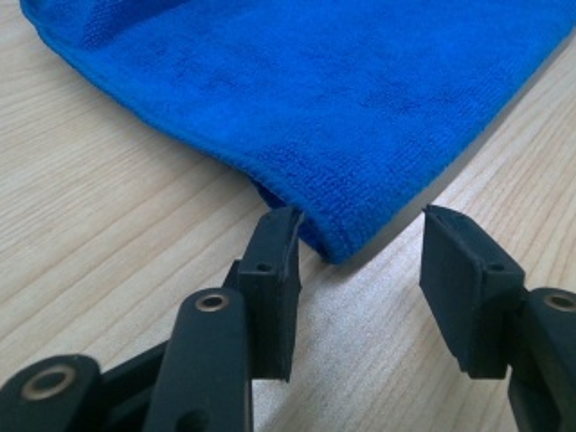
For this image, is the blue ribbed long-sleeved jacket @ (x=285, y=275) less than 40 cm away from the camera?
No blue ribbed long-sleeved jacket in view, so I can't say.
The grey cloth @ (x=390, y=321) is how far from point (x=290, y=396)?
The camera can't see the grey cloth from here.
